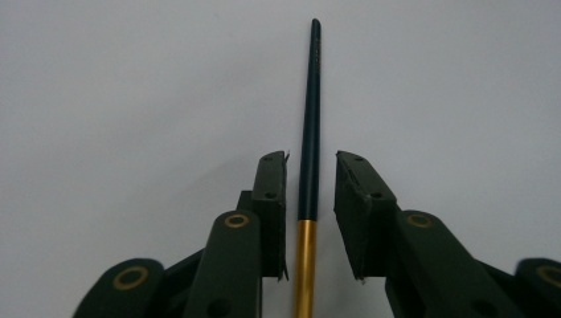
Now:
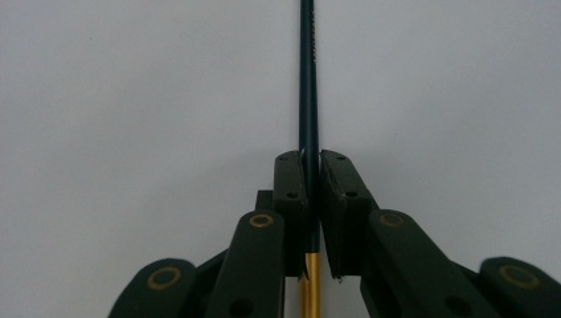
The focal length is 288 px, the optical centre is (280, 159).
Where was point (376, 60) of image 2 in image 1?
[385, 83]
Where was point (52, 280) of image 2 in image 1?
[69, 211]
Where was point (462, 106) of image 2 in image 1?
[456, 127]
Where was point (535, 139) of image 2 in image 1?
[521, 163]
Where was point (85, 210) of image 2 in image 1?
[117, 157]
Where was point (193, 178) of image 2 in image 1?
[217, 147]
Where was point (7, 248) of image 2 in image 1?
[42, 177]
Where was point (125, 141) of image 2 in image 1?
[167, 110]
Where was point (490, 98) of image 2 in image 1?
[480, 125]
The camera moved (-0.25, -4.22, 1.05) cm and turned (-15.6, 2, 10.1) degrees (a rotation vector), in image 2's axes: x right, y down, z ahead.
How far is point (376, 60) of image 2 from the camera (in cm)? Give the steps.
In image 1: (385, 83)
Lens distortion: small
With the camera's turn undone = (385, 83) rotated by (15.6, -2, -10.1) degrees = (362, -27)
Shift in y = -27 - 60 = -87 px
Pixels from centre = -27 - 159 = -186 px
Depth = (focal length × move down - pixels from centre × move ahead) / shift = (288 × (-4.22) - (-186) × 1.05) / (-87) = (-1215.36 - (-195.3)) / (-87) = -1020.06 / (-87) = 11.7 cm
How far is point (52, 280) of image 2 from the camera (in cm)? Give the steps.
In image 1: (69, 211)
Lens distortion: small
With the camera's turn undone = (69, 211) rotated by (15.6, -2, -10.1) degrees = (65, 170)
Shift in y = 170 - 280 = -110 px
Pixels from centre = 170 - 159 = 11 px
Depth = (focal length × move down - pixels from centre × move ahead) / shift = (288 × (-4.22) - 11 × 1.05) / (-110) = (-1215.36 - 11.55) / (-110) = -1226.91 / (-110) = 11.2 cm
